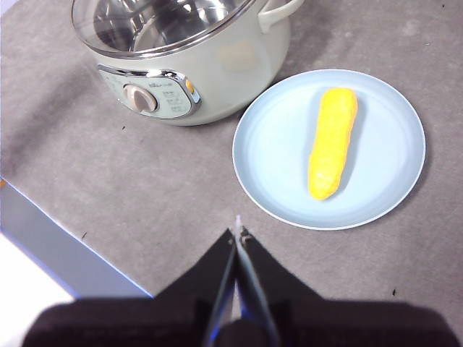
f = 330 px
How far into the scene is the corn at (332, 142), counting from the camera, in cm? 33.6 cm
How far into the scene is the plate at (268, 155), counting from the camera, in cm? 38.3 cm
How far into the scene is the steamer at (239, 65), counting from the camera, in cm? 35.1 cm
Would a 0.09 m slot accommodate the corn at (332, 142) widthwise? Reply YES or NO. YES
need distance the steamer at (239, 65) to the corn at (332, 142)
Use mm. 128 mm
